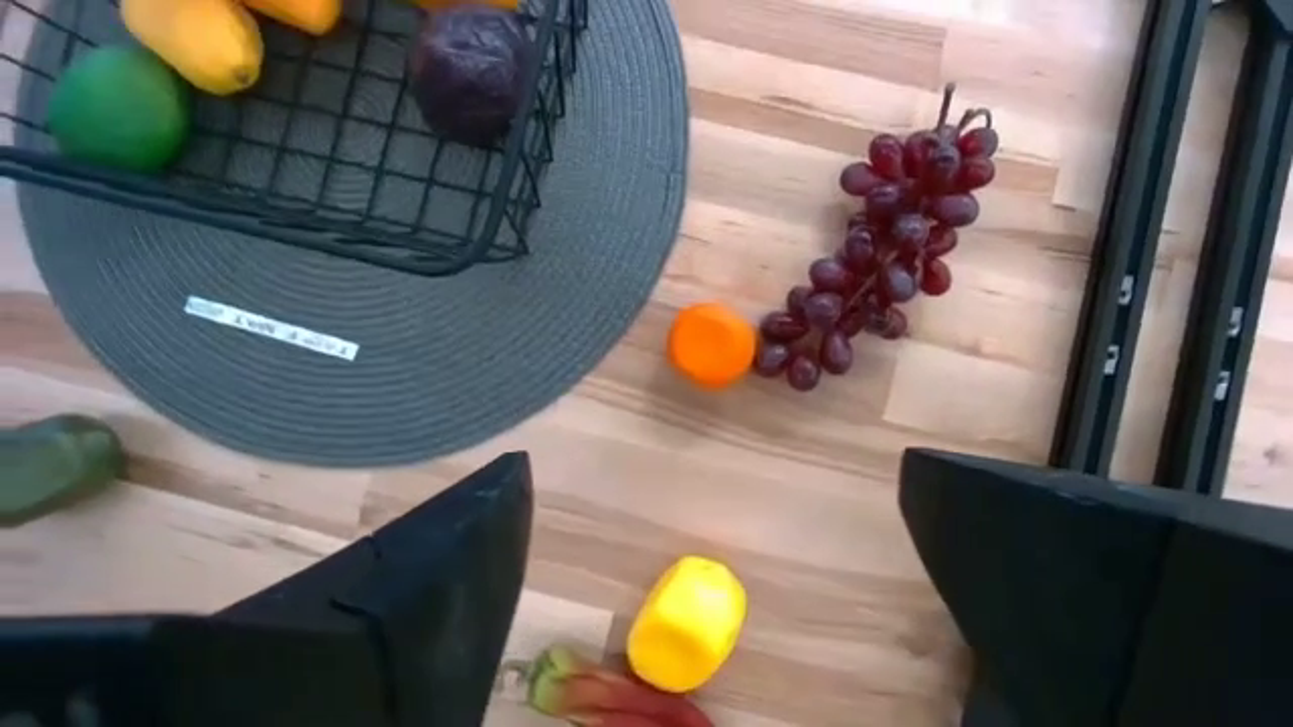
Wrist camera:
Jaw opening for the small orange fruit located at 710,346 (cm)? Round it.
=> 4 centimeters
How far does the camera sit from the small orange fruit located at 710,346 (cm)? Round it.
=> 32 centimeters
